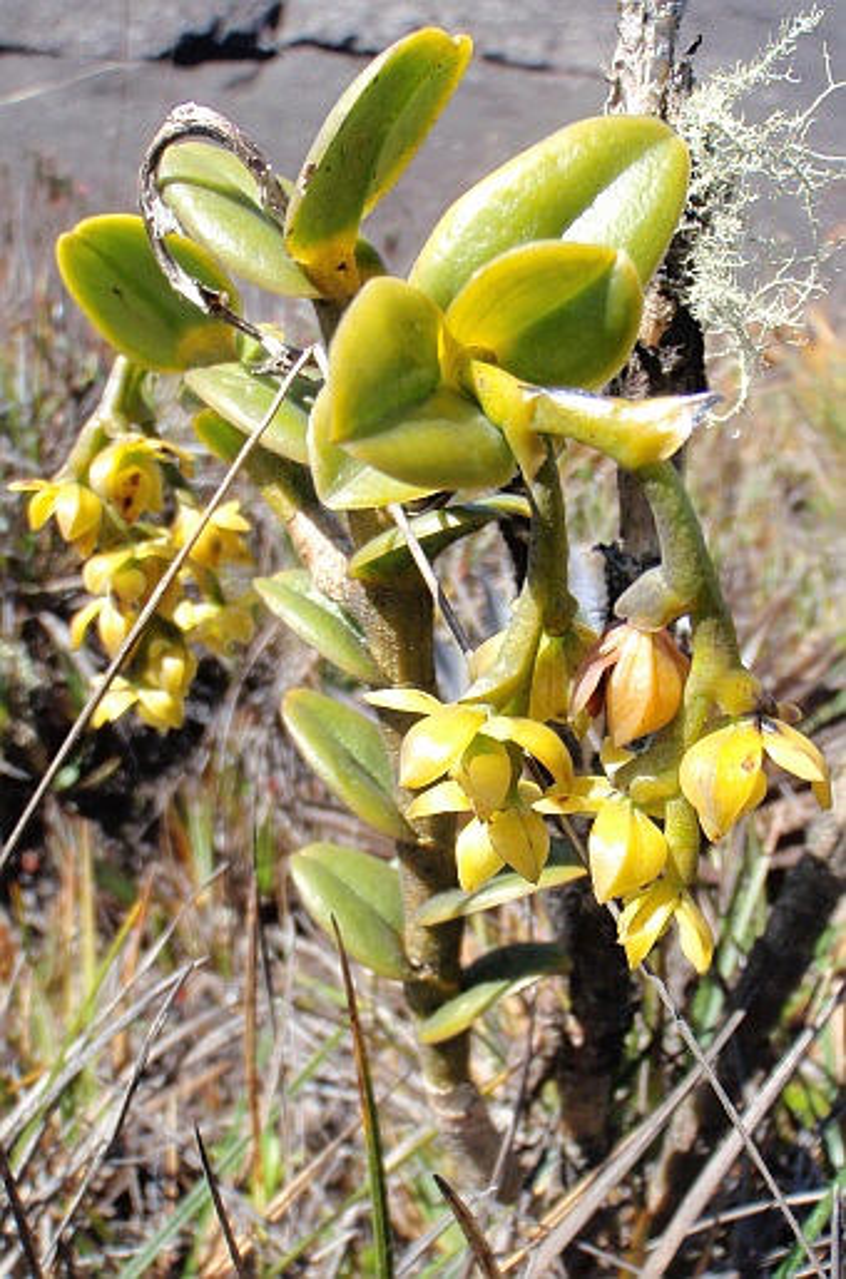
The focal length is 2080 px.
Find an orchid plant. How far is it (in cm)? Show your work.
Location: (406, 493)
Edge pixels: (212, 113), (563, 964)
Size in the image = √((563 − 212)² + (964 − 113)²) = 921 px
Physical size ≈ 13.1 cm
Depth = focal length × physical size ÷ size in the image = 2080 × 13.1 ÷ 921 = 29.6 cm
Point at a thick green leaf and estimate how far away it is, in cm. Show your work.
Location: (566, 200)
Edge pixels: (411, 272), (687, 158)
Size in the image = √((687 − 411)² + (272 − 158)²) = 299 px
Physical size ≈ 4.2 cm
Depth = focal length × physical size ÷ size in the image = 2080 × 4.2 ÷ 299 = 29.2 cm
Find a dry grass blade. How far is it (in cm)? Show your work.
Location: (369, 1125)
Edge pixels: (334, 919), (389, 1277)
Size in the image = √((389 − 334)² + (1277 − 919)²) = 362 px
Physical size ≈ 5.9 cm
Depth = focal length × physical size ÷ size in the image = 2080 × 5.9 ÷ 362 = 33.9 cm
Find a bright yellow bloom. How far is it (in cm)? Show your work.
Location: (478, 780)
Edge pixels: (414, 690), (541, 869)
Size in the image = √((541 − 414)² + (869 − 690)²) = 219 px
Physical size ≈ 3.0 cm
Depth = focal length × physical size ÷ size in the image = 2080 × 3.0 ÷ 219 = 28.5 cm
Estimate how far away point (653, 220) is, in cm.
29.5
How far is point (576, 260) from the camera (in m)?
0.274
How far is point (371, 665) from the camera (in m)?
0.347
